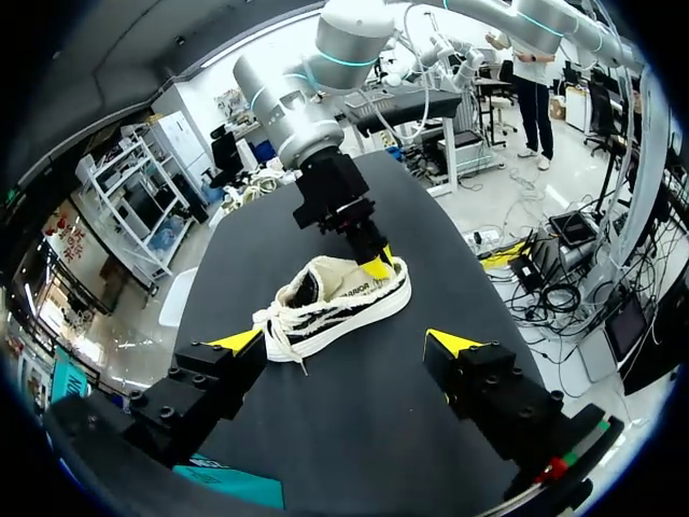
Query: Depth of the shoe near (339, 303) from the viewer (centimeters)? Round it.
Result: ~27 centimeters
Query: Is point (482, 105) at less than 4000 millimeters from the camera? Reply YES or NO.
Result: YES
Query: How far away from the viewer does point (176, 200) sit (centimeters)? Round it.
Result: ~267 centimeters
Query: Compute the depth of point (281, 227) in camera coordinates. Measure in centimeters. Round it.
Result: ~58 centimeters
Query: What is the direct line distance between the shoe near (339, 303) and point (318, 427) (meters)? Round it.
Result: ~0.18 meters
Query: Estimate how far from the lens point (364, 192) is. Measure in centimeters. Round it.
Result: ~30 centimeters
